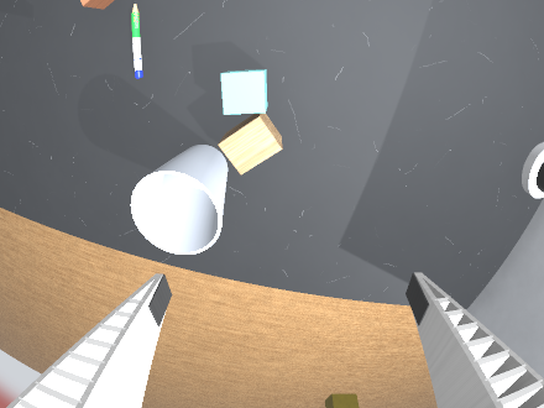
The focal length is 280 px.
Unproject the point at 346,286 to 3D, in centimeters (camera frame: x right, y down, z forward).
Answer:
(11.3, 12.6, 40.9)

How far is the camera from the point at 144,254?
0.388 meters

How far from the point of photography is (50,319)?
1890 millimetres

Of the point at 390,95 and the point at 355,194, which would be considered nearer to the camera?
the point at 390,95

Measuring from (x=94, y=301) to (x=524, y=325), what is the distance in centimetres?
221.6

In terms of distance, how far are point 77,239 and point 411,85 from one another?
1.748 meters

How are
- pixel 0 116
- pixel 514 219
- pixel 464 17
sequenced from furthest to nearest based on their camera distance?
pixel 514 219, pixel 0 116, pixel 464 17

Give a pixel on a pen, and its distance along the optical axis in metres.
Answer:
(136, 42), 0.241 metres

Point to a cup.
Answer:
[182, 202]

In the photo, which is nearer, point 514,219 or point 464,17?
point 464,17

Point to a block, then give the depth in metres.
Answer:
[251,142], 0.259 metres

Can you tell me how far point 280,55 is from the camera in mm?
256

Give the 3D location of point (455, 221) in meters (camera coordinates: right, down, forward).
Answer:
(0.265, 0.026, 0.348)

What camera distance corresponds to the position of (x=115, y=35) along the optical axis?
241 mm

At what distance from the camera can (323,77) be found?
266 millimetres

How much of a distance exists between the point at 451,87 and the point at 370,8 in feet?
0.426

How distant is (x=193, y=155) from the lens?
0.259 meters

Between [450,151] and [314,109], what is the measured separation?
0.592 ft

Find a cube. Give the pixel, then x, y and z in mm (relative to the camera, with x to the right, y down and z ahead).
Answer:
(244,92), at (-26, -100, 240)

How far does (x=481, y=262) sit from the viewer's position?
15.30 inches

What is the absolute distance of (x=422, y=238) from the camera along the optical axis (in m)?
0.362
